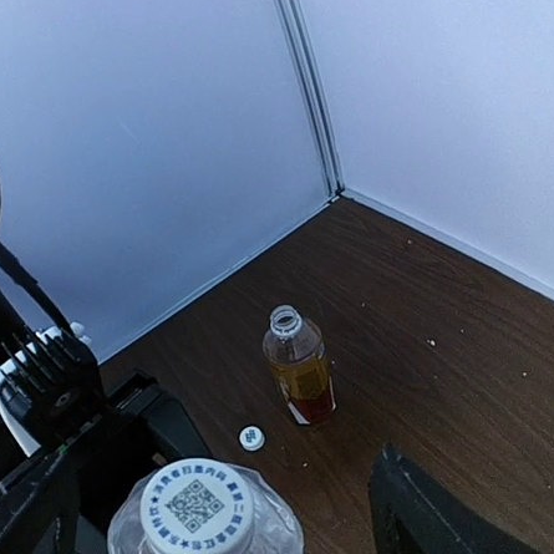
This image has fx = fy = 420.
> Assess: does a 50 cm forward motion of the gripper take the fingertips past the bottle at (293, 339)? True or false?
true
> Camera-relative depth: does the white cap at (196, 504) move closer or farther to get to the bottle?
farther
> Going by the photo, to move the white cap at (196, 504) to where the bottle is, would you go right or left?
right
